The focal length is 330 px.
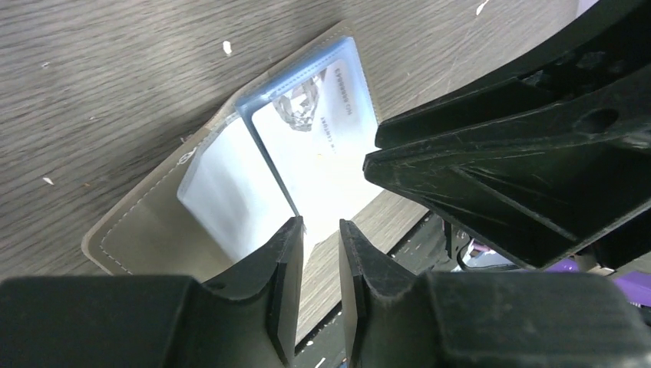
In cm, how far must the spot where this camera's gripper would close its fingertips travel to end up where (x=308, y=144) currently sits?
4.1

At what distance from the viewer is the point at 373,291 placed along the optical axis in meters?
0.07

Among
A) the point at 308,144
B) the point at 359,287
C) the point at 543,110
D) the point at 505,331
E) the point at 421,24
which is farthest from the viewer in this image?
the point at 421,24

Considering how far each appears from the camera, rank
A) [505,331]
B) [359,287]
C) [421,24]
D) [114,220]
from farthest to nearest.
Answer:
[421,24], [114,220], [359,287], [505,331]

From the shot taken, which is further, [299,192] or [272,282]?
[299,192]

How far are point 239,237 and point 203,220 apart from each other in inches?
0.81

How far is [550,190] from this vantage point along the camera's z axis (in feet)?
0.39

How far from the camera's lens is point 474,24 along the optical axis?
27.0cm

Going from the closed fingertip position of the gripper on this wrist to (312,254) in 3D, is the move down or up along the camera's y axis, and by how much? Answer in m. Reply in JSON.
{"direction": "down", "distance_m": 0.026}

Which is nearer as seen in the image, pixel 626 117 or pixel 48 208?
pixel 626 117

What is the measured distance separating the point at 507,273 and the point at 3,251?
0.14 m

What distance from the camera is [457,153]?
0.380 ft

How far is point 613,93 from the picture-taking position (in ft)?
0.30

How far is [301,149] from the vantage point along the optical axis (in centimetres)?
16.1

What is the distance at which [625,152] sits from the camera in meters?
0.10

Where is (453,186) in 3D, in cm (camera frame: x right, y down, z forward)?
(5.0, 0.1, 13.0)

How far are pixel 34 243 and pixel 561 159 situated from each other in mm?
178

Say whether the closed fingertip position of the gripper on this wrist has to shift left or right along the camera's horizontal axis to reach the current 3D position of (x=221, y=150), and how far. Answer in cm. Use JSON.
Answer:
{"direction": "left", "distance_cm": 4.1}

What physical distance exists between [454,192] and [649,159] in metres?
0.06

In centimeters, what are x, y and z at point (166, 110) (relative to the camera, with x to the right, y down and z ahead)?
(-6.2, -2.9, 12.8)

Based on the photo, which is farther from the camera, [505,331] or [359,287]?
[359,287]

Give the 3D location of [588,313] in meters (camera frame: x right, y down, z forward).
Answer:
(0.026, 0.012, 0.032)

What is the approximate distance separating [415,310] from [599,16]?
0.13 meters

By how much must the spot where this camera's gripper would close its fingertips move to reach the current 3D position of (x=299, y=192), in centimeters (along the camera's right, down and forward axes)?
(-1.0, -1.4, 2.2)

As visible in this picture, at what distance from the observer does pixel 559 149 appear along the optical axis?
0.10 m

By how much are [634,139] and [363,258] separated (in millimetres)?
79

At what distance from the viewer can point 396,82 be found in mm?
221
